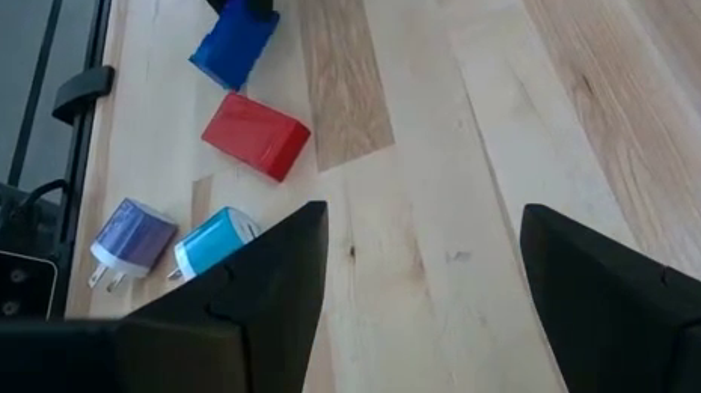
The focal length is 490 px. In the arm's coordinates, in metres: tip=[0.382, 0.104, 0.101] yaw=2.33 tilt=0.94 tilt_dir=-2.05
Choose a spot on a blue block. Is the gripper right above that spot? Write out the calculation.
Blue block: at (226, 53)
Spot straight below the gripper: (519, 308)
Offset right in the picture ≈ -0.154 m
Offset up in the picture ≈ 0.159 m
Picture right, in the arm's axes = (cos(yaw), sin(yaw)) = (cos(2.33), sin(2.33)) = (-0.688, 0.725)
Picture up, in the arm's axes = (-sin(yaw), cos(yaw)) = (-0.725, -0.688)
Move = offset right · picture right + offset up · picture up = -0.154 · (-0.688, 0.725) + 0.159 · (-0.725, -0.688) = (-0.009, -0.221) m
New position = tip + move = (0.382, 0.104) + (-0.009, -0.221) = (0.373, -0.117) m
Distance to move = √((-0.009)² + (-0.221)²) = 0.221 m
Lined up (within 0.02 m)? 0.221 ≥ 0.02, so no
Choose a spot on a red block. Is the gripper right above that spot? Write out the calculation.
Red block: at (251, 130)
Spot straight below the gripper: (519, 308)
Offset right in the picture ≈ -0.135 m
Offset up in the picture ≈ 0.105 m
Picture right, in the arm's axes = (cos(yaw), sin(yaw)) = (cos(2.33), sin(2.33)) = (-0.688, 0.725)
Picture up, in the arm's axes = (-sin(yaw), cos(yaw)) = (-0.725, -0.688)
Move = offset right · picture right + offset up · picture up = -0.135 · (-0.688, 0.725) + 0.105 · (-0.725, -0.688) = (0.017, -0.170) m
New position = tip + move = (0.382, 0.104) + (0.017, -0.170) = (0.399, -0.066) m
Distance to move = √(0.017² + (-0.170)²) = 0.171 m
Lined up (within 0.02 m)? 0.171 ≥ 0.02, so no
